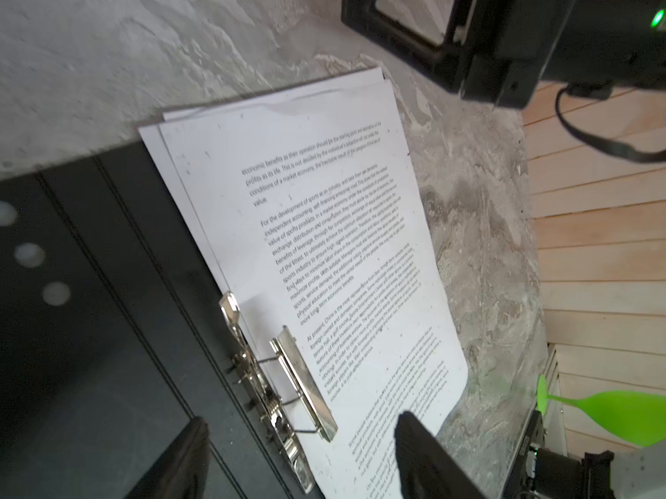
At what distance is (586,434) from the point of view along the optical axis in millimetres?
747

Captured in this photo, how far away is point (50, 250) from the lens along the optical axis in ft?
0.32

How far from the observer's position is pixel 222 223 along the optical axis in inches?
5.69

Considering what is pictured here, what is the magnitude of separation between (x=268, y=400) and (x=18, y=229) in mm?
128

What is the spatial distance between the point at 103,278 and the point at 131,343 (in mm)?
27

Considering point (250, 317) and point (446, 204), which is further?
point (446, 204)

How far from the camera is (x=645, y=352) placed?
653mm

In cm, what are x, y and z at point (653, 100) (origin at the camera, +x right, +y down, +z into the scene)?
(53.2, -23.4, 57.0)

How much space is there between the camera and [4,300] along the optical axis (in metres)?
0.09

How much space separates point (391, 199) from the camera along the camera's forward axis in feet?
0.86

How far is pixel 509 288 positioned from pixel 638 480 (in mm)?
247

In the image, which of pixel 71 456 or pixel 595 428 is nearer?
pixel 71 456

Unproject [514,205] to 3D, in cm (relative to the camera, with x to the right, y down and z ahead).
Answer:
(31.0, -7.0, 55.4)

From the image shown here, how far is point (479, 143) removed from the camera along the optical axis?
44.0 centimetres

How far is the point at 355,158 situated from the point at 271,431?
18.0 centimetres

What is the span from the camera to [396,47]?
174 mm

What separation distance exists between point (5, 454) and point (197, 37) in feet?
0.59

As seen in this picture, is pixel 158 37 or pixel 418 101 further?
pixel 418 101

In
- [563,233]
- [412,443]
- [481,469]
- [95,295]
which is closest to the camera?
[412,443]

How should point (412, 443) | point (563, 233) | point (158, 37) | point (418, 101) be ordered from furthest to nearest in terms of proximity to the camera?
point (563, 233), point (418, 101), point (158, 37), point (412, 443)

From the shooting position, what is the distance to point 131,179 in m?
0.12

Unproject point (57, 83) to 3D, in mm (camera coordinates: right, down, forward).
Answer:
(-105, -59, 104)

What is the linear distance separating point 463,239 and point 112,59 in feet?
1.21
